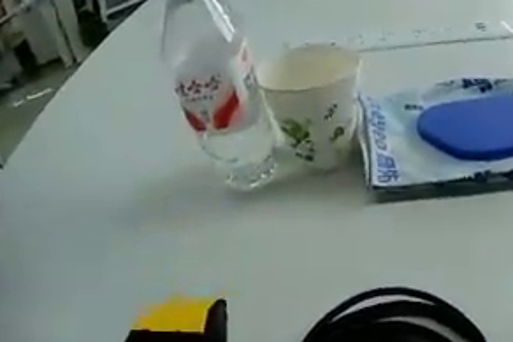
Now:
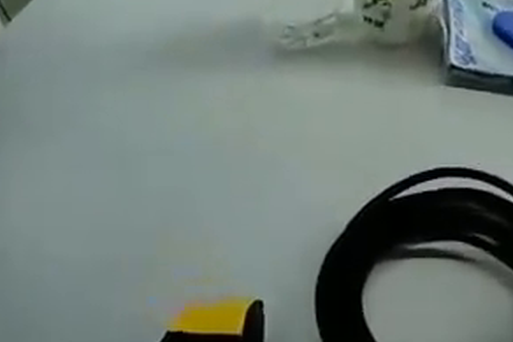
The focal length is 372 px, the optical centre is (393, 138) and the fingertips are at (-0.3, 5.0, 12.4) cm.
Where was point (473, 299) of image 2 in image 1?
out of view
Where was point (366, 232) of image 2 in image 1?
out of view
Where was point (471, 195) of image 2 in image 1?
[401, 308]
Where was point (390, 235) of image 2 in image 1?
out of view
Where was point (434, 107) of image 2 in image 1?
[366, 228]
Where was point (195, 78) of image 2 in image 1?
[168, 227]
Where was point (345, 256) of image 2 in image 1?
out of view
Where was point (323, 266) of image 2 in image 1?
out of view
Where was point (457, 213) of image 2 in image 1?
[391, 324]
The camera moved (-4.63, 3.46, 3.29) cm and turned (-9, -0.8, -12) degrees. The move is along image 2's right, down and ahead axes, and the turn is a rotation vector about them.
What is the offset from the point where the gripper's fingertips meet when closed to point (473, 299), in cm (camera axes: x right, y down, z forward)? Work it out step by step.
Match in image 1: out of view, so can't triangulate
Depth by eye: about 14.6 cm
Right of the camera: about 3.4 cm
Down from the camera: about 6.9 cm
From the fingertips = (right, down, depth) - fingertips = (3.4, 6.9, 14.6) - (-0.3, 5.0, 12.4) = (3.7, 1.9, 2.2) cm
Between the fingers? no
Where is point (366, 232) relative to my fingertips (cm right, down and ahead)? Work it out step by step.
Match in image 1: out of view, so can't triangulate
Depth by eye: about 15.2 cm
Right of the camera = (x - centre x) * depth / focal length = (366 - 393) * 15.2 / 372 = -1.1 cm
Down from the camera = (y - centre y) * depth / focal length = (232 - 138) * 15.2 / 372 = 3.8 cm
From the fingertips = (right, down, depth) - fingertips = (-1.1, 3.8, 15.2) - (-0.3, 5.0, 12.4) = (-0.8, -1.2, 2.8) cm
Between the fingers? no
